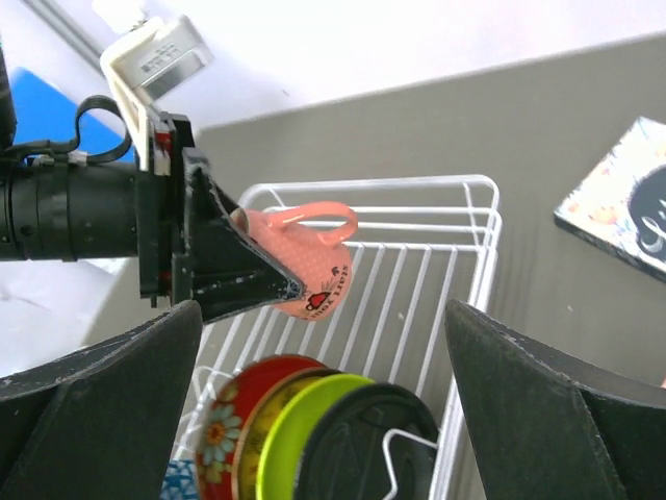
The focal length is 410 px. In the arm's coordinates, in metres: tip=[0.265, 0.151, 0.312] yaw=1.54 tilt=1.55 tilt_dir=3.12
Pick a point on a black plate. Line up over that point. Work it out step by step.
Black plate: at (343, 464)
Spot straight below the gripper: (478, 463)
Gap right in the picture ~ -0.080 m
Gap up in the picture ~ -0.011 m
Picture right, in the arm's axes = (cos(yaw), sin(yaw)) = (cos(1.54), sin(1.54)) = (0.031, 1.000)
Picture up, in the arm's axes = (-sin(yaw), cos(yaw)) = (-1.000, 0.031)
Move = gap right * picture right + gap up * picture up = -0.080 * (0.031, 1.000) + (-0.011) * (-1.000, 0.031) = (0.009, -0.080) m
Target = tip + move = (0.265, 0.151) + (0.009, -0.080) = (0.274, 0.071) m
Distance to move = sqrt(0.009**2 + (-0.080)**2) = 0.081 m
Lined up before moving (within 0.02 m)? 0.081 >= 0.02, so no
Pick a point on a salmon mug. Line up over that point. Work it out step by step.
Salmon mug: at (315, 254)
Spot straight below the gripper: (478, 463)
Gap right in the picture ~ -0.048 m
Gap up in the picture ~ 0.099 m
Picture right, in the arm's axes = (cos(yaw), sin(yaw)) = (cos(1.54), sin(1.54)) = (0.031, 1.000)
Picture up, in the arm's axes = (-sin(yaw), cos(yaw)) = (-1.000, 0.031)
Move = gap right * picture right + gap up * picture up = -0.048 * (0.031, 1.000) + 0.099 * (-1.000, 0.031) = (-0.100, -0.045) m
Target = tip + move = (0.265, 0.151) + (-0.100, -0.045) = (0.165, 0.106) m
Distance to move = sqrt((-0.100)**2 + (-0.045)**2) = 0.110 m
Lined up before moving (within 0.02 m)? 0.110 >= 0.02, so no
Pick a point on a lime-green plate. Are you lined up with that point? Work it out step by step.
Lime-green plate: at (287, 436)
Spot straight below the gripper: (478, 463)
Gap right in the picture ~ -0.117 m
Gap up in the picture ~ 0.007 m
Picture right, in the arm's axes = (cos(yaw), sin(yaw)) = (cos(1.54), sin(1.54)) = (0.031, 1.000)
Picture up, in the arm's axes = (-sin(yaw), cos(yaw)) = (-1.000, 0.031)
Move = gap right * picture right + gap up * picture up = -0.117 * (0.031, 1.000) + 0.007 * (-1.000, 0.031) = (-0.011, -0.117) m
Target = tip + move = (0.265, 0.151) + (-0.011, -0.117) = (0.254, 0.034) m
Distance to move = sqrt((-0.011)**2 + (-0.117)**2) = 0.118 m
Lined up (within 0.02 m)? 0.118 >= 0.02, so no
